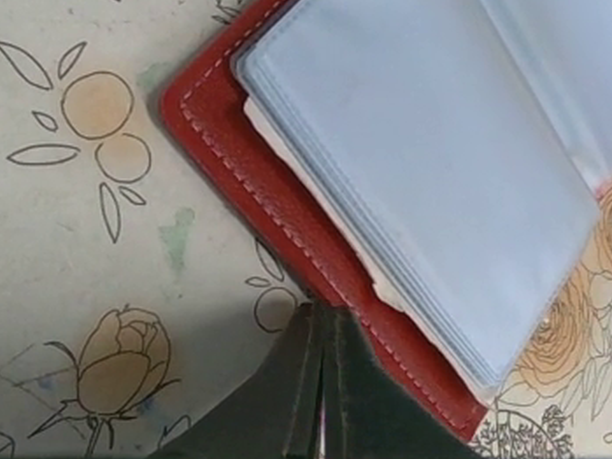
Looking at this photo, what's the depth of point (x=388, y=134)? In cm, please.
approx. 15.3 centimetres
Find the distance between point (x=46, y=356) and the camera. In cm, please.
approx. 12.3 centimetres
camera to point (x=56, y=88) distance pls
In cm, please.
approx. 12.5 centimetres
Camera distance of point (x=572, y=197)? In cm, please.
approx. 18.5 centimetres
How far off is point (x=477, y=153) from point (x=56, y=88)? In cm, please.
approx. 9.0 centimetres
I need the actual distance from point (x=504, y=386) to point (x=349, y=289), not the on-screen one. In cm, please.
approx. 5.9 centimetres
How far is point (x=477, y=153) from me, looking through this camera? In cm, please.
approx. 16.7 centimetres
